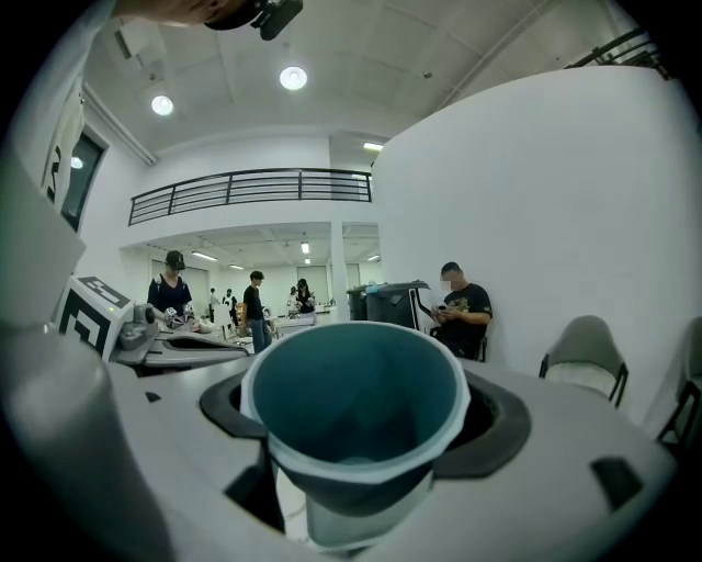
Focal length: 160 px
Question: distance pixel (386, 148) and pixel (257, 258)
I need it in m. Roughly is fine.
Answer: 5.19 m.

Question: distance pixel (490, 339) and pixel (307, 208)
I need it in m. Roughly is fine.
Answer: 3.35 m.

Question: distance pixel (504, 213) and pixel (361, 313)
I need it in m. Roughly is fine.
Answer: 2.04 m.

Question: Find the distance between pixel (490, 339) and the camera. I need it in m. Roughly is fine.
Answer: 1.15 m.

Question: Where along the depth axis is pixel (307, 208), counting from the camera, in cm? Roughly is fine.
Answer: 299 cm.

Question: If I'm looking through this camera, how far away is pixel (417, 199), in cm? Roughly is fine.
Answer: 200 cm.

